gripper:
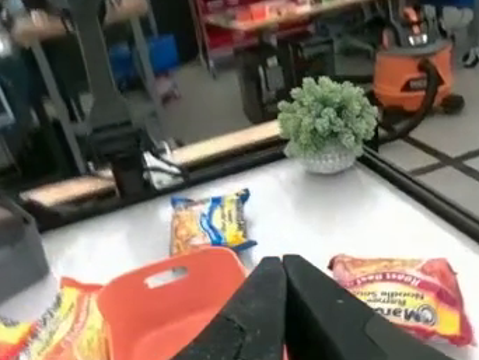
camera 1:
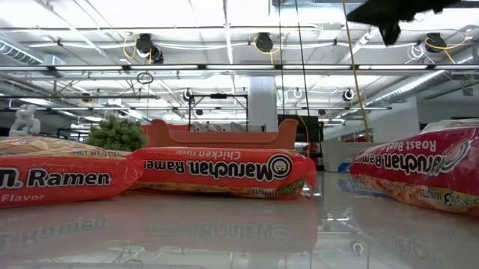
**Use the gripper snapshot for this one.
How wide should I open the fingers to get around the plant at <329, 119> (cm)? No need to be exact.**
14

